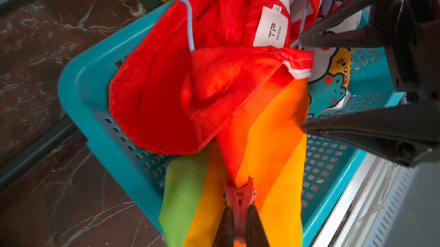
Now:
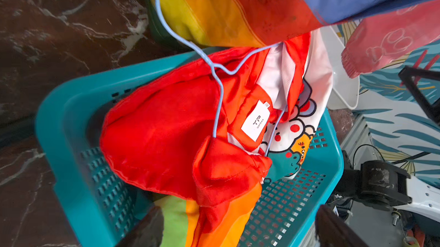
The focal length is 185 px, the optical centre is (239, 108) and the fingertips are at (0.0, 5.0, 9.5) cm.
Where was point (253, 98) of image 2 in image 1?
[257, 8]
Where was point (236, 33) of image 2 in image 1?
out of view
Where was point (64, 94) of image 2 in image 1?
[73, 70]
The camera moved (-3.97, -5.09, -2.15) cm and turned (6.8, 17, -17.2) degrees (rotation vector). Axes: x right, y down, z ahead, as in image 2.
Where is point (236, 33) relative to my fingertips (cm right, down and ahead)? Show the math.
In image 1: out of view, so can't triangulate
Depth by eye ≈ 19.0 cm
Right of the camera ≈ -0.3 cm
Down from the camera ≈ -7.2 cm
Offset = (right, down, depth) - fingertips = (-0.3, -7.2, 19.0) - (0.0, 5.0, 9.5) = (-0.3, -12.2, 9.5) cm
Would closing now pinch that exact spot? no
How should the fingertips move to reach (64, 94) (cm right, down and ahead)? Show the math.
In image 1: (73, 70)
Lens distortion: small
Without the rotation = (73, 70) rotated by (-6.8, -17, 17.2) degrees = (-28, 8)
Shift in x = -28 - 64 = -92 px
Pixels from centre = -28 - 239 = -267 px
Depth = (focal length · move right - pixels from centre · move ahead) / shift = (185 · (-3.97) - (-267) · (-2.15)) / (-92) = (-734.45 - 574.05) / (-92) = -1308.5 / (-92) = 14.2 cm
Right of the camera = (x - centre x) · depth / focal length = (64 - 239) · 14.2 / 185 = -13.4 cm
Down from the camera = (y - centre y) · depth / focal length = (94 - 108) · 14.2 / 185 = -1.1 cm
Offset = (right, down, depth) - fingertips = (-13.4, -1.1, 14.2) - (0.0, 5.0, 9.5) = (-13.4, -6.1, 4.7) cm
Would closing now pinch that exact spot? no
